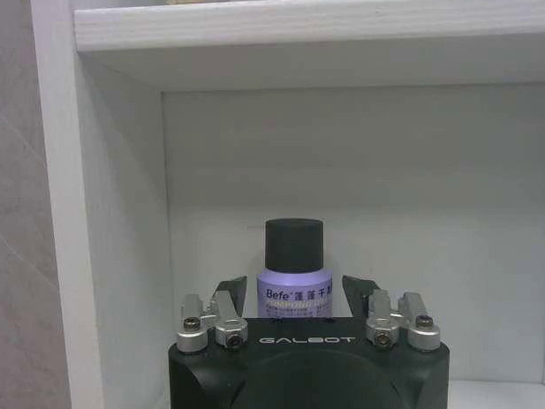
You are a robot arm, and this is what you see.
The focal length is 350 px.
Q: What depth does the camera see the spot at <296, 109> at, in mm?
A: 221 mm.
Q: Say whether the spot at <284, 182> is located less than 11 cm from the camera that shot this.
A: Nope.
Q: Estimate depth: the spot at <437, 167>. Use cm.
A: 21.7 cm.
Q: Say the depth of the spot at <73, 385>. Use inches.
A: 6.3 in.
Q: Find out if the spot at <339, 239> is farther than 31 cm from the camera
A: Nope.
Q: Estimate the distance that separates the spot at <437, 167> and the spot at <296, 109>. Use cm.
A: 9.8 cm.
